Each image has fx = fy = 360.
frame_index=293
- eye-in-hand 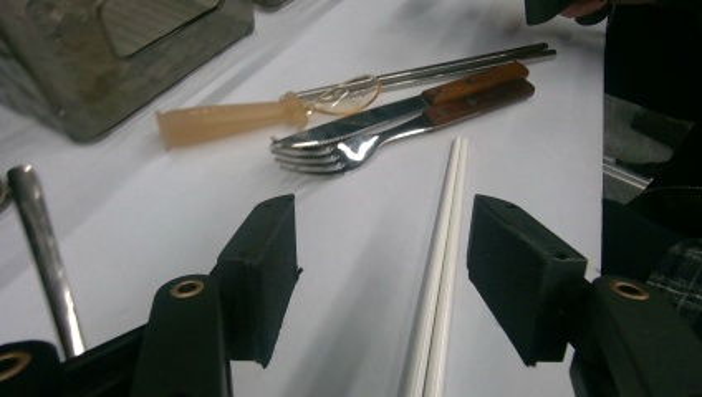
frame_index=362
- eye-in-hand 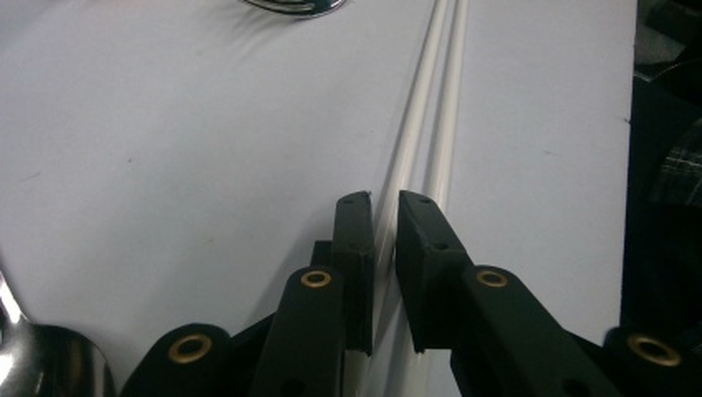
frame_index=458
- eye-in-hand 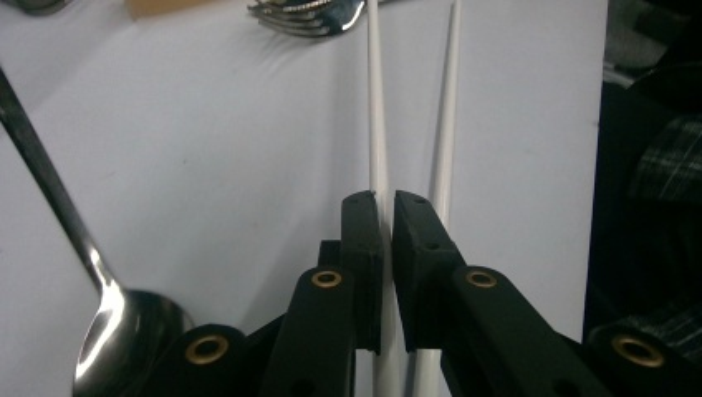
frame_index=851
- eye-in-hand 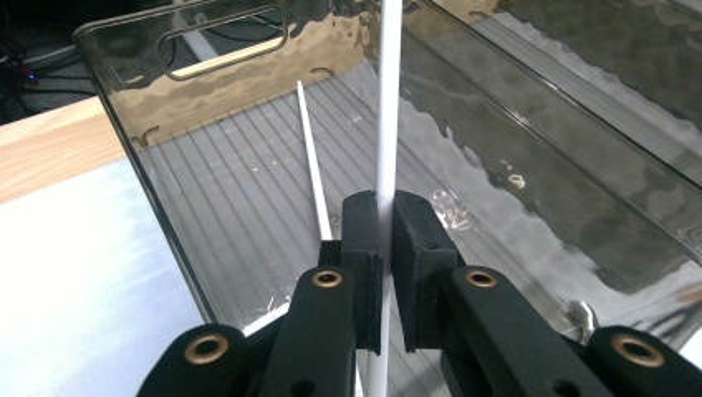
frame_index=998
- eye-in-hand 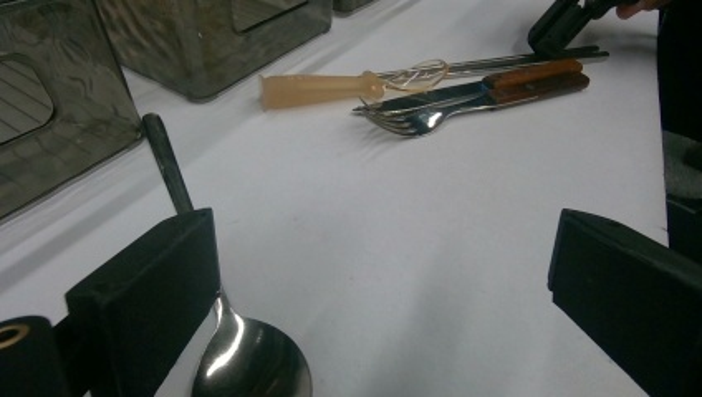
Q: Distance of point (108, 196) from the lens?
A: 167 mm.
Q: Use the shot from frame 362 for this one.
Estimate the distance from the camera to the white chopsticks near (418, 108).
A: 140 mm.
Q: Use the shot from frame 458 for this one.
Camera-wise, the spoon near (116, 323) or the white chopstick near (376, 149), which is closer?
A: The spoon.
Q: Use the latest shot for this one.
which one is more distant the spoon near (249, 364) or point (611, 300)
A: The spoon near (249, 364).
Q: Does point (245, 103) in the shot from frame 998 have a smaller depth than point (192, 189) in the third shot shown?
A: No.
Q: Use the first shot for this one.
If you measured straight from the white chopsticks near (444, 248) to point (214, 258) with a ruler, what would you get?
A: 109 mm.
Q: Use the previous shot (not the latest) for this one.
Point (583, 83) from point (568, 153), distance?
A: 162 mm.
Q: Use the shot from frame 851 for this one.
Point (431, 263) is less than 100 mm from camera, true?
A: Yes.
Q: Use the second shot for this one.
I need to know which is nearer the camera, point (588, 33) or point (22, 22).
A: Point (22, 22).
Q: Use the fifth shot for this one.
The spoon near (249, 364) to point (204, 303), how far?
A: 45 mm.
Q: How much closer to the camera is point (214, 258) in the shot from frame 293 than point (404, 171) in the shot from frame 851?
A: 78 mm.
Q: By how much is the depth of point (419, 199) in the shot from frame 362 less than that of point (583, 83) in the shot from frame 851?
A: 207 mm.
